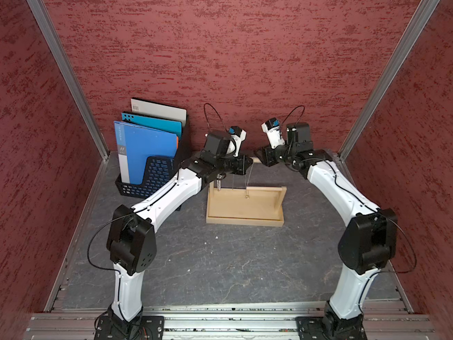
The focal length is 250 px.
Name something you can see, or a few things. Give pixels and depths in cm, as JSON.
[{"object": "white grey folder", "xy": [157, 110], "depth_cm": 99.7}]
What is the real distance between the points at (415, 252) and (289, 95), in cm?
71.1
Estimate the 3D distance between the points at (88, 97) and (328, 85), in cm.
97.7
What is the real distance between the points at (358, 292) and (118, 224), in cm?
56.6
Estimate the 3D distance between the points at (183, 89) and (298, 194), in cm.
65.8
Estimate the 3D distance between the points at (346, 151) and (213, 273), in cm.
88.8
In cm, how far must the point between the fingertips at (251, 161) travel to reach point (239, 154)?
10.8
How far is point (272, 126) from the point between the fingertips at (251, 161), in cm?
13.7
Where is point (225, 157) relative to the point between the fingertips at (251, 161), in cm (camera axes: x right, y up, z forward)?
-9.5, 0.6, -11.1
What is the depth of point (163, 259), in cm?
89.5
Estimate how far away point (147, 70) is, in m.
0.934
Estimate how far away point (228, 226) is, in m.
0.979
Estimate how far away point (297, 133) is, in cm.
69.5
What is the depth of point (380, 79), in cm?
95.3
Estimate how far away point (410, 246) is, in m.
0.851
